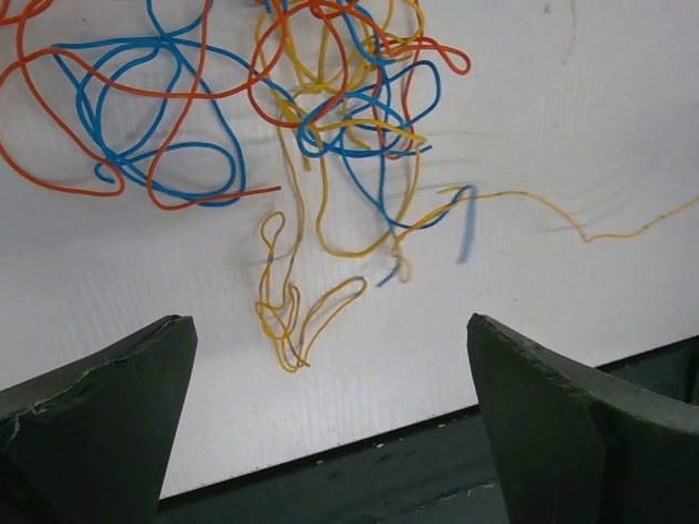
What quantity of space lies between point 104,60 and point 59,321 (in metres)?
0.118

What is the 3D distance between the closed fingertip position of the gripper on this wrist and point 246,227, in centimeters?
10.0

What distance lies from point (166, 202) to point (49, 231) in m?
0.051

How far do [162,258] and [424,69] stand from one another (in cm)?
15.7

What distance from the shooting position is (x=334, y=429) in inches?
11.31

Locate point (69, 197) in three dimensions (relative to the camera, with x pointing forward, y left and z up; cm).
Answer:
(20.0, 12.1, 2.8)

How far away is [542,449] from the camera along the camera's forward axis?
96 mm

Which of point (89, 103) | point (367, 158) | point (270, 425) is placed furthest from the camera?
point (270, 425)

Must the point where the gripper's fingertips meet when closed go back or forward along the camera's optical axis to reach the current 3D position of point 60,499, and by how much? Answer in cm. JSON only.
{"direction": "back", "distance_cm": 7.3}

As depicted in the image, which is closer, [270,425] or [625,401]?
[625,401]

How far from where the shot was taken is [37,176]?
0.194m

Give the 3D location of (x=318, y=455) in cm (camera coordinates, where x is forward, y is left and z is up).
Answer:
(29.1, 2.0, -12.0)

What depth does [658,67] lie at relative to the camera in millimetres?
286

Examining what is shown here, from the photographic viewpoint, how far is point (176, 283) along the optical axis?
22.7cm

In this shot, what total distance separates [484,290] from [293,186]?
0.448 ft

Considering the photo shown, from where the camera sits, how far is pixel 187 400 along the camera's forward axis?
0.814 feet

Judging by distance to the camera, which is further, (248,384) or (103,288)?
(248,384)

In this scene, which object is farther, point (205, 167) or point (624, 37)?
point (624, 37)

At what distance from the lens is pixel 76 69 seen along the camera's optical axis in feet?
0.614

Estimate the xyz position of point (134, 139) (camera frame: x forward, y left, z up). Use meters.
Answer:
(0.202, 0.093, 0.053)

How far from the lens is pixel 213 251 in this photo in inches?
9.02

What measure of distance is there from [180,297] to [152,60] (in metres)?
0.107

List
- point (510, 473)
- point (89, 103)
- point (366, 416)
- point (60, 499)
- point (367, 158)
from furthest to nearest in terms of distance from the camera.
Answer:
point (366, 416)
point (367, 158)
point (89, 103)
point (510, 473)
point (60, 499)

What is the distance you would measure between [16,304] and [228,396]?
111mm

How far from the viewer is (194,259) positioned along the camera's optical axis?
8.93 inches

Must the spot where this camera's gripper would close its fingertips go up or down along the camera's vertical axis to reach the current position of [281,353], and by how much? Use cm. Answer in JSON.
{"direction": "down", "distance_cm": 3.0}

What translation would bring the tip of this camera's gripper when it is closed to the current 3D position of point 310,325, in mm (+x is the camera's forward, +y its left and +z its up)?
(111, 14, -15)
